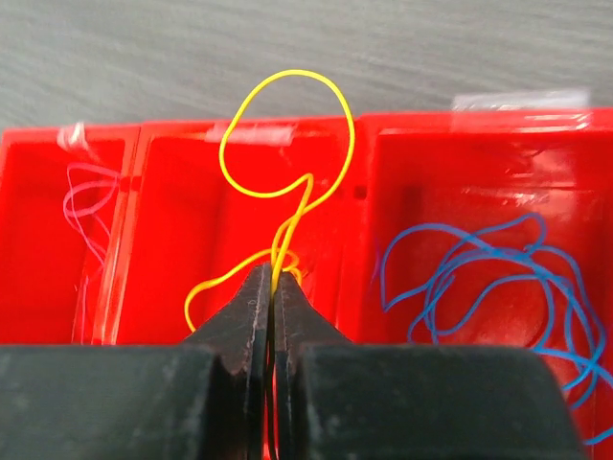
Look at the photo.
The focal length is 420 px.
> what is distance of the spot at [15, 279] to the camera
roughly 268 mm
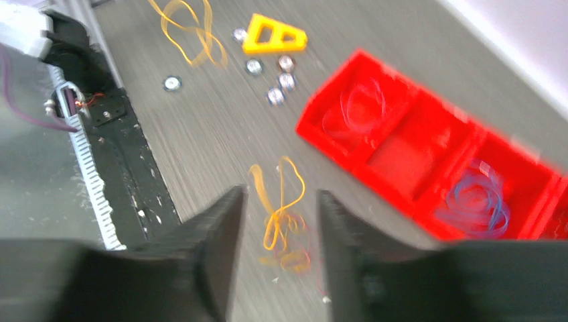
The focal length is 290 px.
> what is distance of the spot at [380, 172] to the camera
roughly 501 mm
